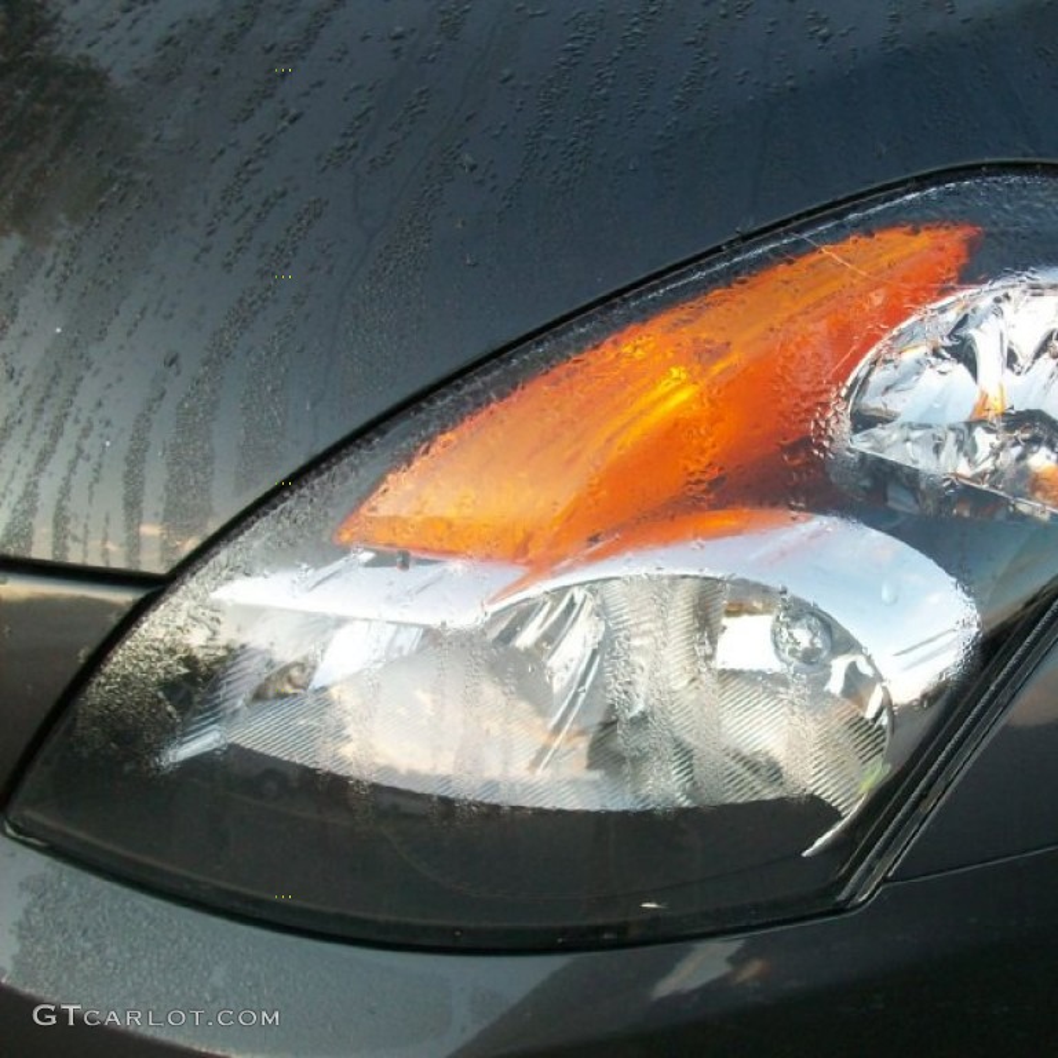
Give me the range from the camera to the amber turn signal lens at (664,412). The amber turn signal lens at (664,412) sits about 799 mm away.
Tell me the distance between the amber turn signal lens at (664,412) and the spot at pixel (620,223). Approximately 72 mm.
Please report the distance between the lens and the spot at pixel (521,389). About 796 mm.
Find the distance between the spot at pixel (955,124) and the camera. Depth: 843 mm.
